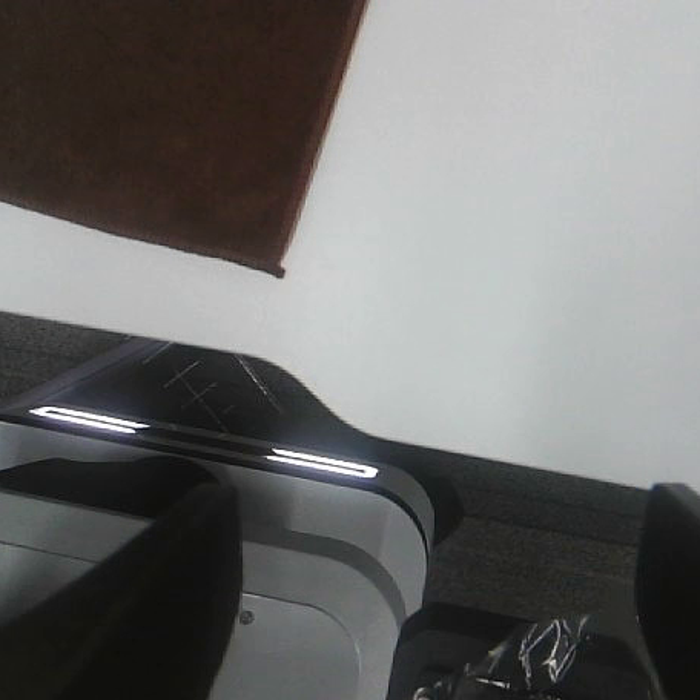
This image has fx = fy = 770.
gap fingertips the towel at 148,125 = 272 millimeters.
